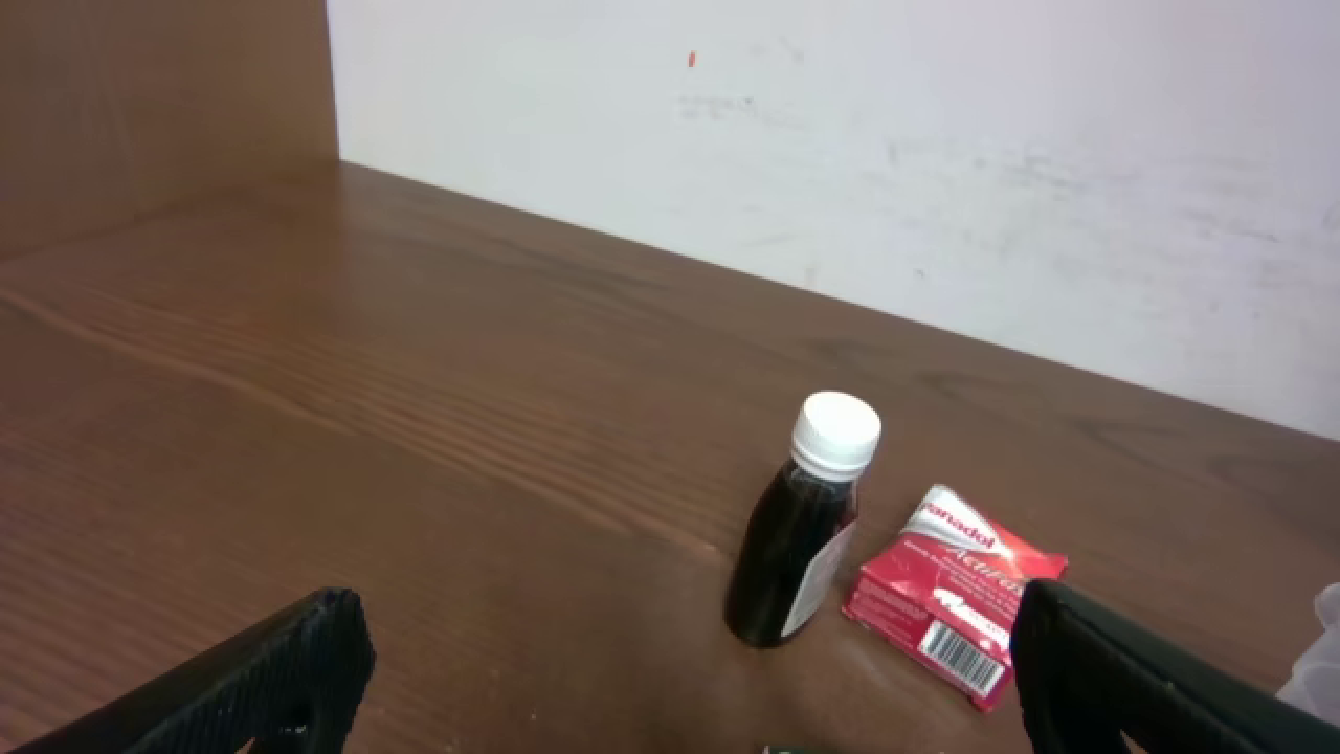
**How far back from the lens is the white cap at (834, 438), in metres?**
The white cap at (834, 438) sits about 0.239 metres away.

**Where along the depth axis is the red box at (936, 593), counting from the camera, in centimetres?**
Close to 28.6 centimetres.

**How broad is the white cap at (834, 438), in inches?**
1.1 inches or so.

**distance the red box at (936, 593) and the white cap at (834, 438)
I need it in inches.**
Close to 4.0 inches.

